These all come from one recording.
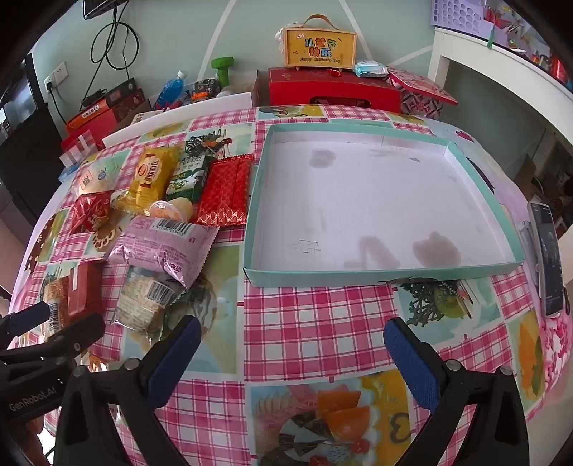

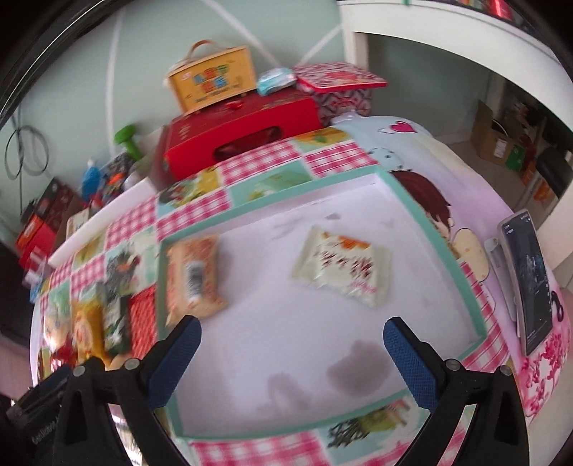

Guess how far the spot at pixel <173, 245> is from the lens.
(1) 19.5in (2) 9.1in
(2)
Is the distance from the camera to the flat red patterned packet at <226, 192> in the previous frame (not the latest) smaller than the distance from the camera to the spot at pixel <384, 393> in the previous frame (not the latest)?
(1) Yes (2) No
(2)
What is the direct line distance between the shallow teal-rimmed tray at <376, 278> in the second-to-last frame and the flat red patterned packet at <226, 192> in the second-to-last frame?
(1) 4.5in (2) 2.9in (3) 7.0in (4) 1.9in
(3)
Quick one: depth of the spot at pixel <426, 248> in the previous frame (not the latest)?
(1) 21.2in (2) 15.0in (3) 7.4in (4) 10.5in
(3)
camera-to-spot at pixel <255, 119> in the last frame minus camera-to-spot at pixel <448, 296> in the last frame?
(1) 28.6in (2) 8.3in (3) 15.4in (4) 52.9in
(2)
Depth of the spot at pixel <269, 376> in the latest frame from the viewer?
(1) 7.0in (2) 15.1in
(1)
